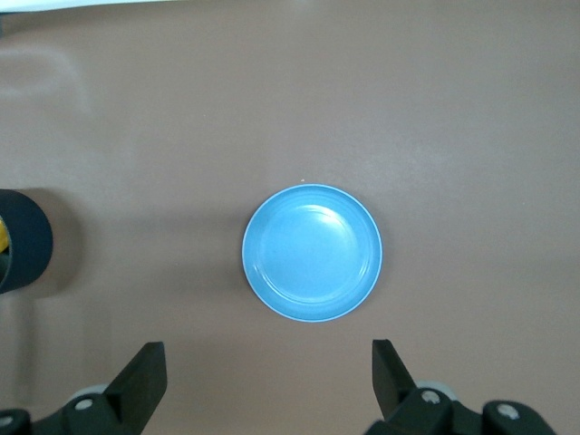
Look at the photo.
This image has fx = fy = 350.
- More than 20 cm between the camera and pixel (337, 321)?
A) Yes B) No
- A) Yes
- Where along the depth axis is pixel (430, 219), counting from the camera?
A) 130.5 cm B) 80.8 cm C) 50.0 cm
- C) 50.0 cm
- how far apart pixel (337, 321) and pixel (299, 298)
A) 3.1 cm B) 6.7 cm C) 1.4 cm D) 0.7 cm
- B) 6.7 cm
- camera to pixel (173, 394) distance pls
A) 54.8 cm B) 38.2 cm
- A) 54.8 cm
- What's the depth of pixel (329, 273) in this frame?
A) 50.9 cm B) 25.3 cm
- A) 50.9 cm
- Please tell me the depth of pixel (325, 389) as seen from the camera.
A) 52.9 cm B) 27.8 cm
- A) 52.9 cm
